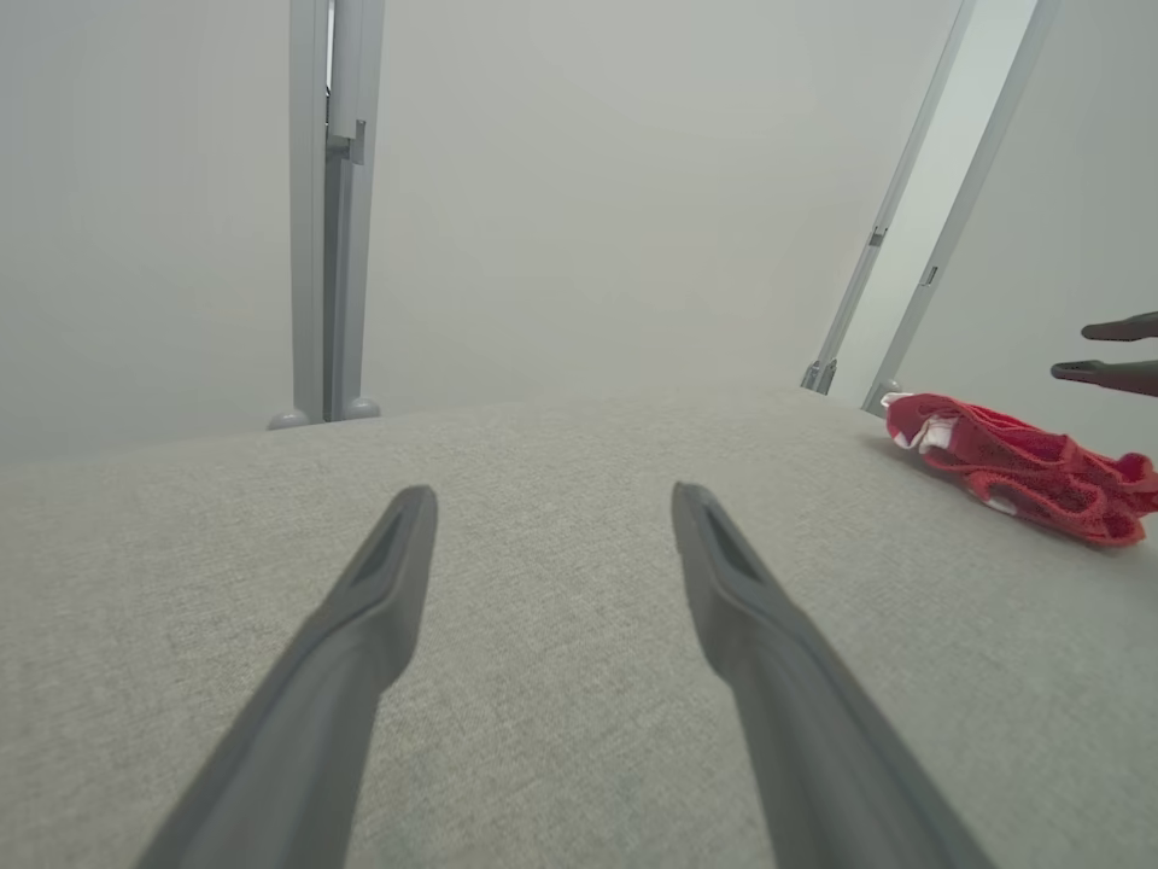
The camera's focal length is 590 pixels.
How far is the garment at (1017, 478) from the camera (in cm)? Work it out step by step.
True span ≈ 5.3 cm
Edges: (1007, 514), (1033, 426)
Apparent span = √((1033 - 1007)² + (514 - 426)²) = 92 px
Distance = focal length · true span / apparent span = 590 · 5.3 / 92 = 34.0 cm
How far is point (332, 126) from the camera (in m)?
0.483
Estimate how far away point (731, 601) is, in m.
0.079
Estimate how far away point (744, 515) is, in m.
0.275
